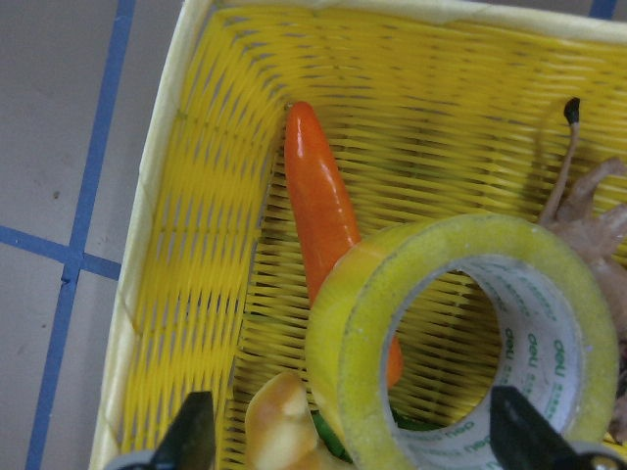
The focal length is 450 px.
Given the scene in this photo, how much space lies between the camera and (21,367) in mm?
270

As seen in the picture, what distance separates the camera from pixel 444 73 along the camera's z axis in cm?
19.1

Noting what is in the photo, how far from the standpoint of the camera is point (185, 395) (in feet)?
0.708

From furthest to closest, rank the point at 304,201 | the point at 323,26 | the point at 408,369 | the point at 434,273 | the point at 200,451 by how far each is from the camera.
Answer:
1. the point at 408,369
2. the point at 304,201
3. the point at 323,26
4. the point at 434,273
5. the point at 200,451

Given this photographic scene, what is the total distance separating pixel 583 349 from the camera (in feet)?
0.547

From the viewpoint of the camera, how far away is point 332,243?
7.91 inches

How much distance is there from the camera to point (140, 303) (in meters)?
0.186

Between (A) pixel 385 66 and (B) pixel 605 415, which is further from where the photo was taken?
(A) pixel 385 66

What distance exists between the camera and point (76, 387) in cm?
26.4

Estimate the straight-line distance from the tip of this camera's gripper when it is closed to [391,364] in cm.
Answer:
4.0

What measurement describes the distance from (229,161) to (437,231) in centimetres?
10.5

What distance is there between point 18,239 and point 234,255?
14.0cm

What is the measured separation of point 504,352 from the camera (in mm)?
210

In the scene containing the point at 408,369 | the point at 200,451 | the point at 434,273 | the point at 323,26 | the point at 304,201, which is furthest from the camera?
the point at 408,369

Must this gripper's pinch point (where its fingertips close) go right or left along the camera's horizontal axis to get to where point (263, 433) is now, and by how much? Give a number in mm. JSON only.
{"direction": "left", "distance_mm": 37}

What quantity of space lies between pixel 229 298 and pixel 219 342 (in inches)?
0.90

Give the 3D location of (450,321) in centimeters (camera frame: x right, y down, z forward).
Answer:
(6.4, 4.4, 22.2)

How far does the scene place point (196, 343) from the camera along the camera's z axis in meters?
0.216

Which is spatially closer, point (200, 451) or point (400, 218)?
point (200, 451)

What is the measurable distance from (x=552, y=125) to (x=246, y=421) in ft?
0.657

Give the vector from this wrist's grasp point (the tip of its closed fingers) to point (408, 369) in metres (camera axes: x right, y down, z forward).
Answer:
(0.034, 0.009, 0.068)

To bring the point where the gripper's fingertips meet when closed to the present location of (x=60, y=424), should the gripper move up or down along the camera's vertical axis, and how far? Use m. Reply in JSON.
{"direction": "down", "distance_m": 0.055}

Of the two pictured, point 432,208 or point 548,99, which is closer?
point 548,99

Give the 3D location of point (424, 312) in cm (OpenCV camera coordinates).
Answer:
(5.2, 4.0, 22.4)

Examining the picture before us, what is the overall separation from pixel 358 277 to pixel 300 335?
0.297ft

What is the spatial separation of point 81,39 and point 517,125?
0.764ft

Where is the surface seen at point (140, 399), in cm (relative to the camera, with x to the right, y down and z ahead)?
(-7.7, 7.2, 19.4)
